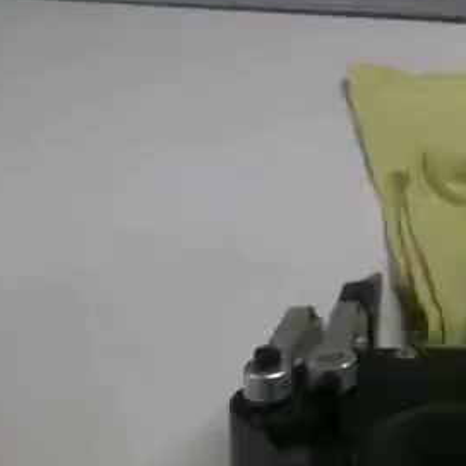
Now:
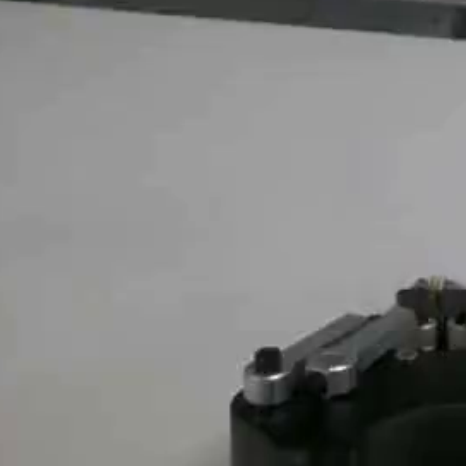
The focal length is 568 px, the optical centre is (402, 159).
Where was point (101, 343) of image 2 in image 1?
[195, 161]
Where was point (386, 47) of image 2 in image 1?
[376, 25]
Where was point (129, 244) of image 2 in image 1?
[204, 122]
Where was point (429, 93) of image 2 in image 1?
[408, 51]
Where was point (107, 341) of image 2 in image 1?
[198, 161]
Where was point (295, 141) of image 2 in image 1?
[310, 75]
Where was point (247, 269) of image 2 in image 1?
[282, 133]
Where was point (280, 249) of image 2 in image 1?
[303, 125]
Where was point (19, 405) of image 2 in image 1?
[153, 183]
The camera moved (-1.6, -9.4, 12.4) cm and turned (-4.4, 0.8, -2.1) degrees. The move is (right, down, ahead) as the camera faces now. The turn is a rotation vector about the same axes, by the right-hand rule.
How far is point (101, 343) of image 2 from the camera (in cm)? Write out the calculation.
Match in image 1: (195, 161)
Lens distortion: small
Without the rotation = (195, 161) rotated by (4.4, -0.8, 2.1) degrees = (186, 109)
Parallax in y = 109 - 343 = -234 px
Pixels from centre = 109 - 159 = -50 px
Depth = (focal length × move down - pixels from centre × move ahead) / parallax = (568 × (-9.4) - (-50) × 12.4) / (-234) = (-5339.2 - (-620)) / (-234) = -4719.2 / (-234) = 20.2 cm
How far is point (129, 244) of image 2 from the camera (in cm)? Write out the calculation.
Match in image 1: (204, 122)
Lens distortion: small
Without the rotation = (204, 122) rotated by (4.4, -0.8, 2.1) degrees = (196, 70)
Parallax in y = 70 - 244 = -174 px
Pixels from centre = 70 - 159 = -89 px
Depth = (focal length × move down - pixels from centre × move ahead) / parallax = (568 × (-9.4) - (-89) × 12.4) / (-174) = (-5339.2 - (-1103.6)) / (-174) = -4235.6 / (-174) = 24.3 cm
